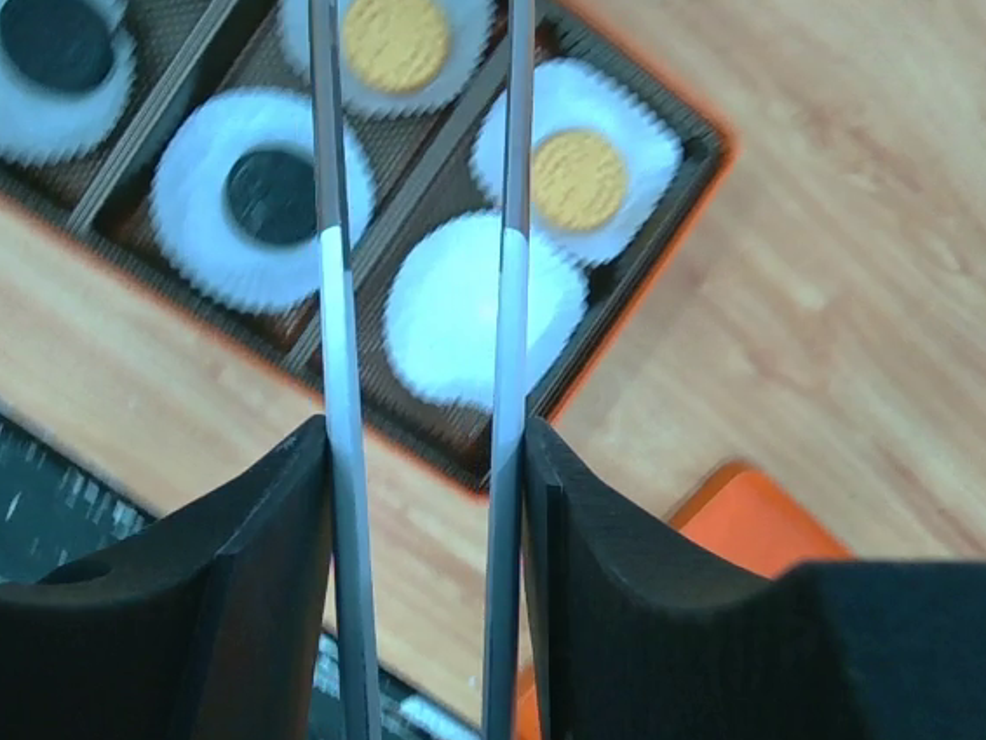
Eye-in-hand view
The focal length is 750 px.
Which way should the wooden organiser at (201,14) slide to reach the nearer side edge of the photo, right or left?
Left.

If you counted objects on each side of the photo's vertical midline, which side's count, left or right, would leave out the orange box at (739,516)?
Left.

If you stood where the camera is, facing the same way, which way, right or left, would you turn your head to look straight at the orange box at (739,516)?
Right.

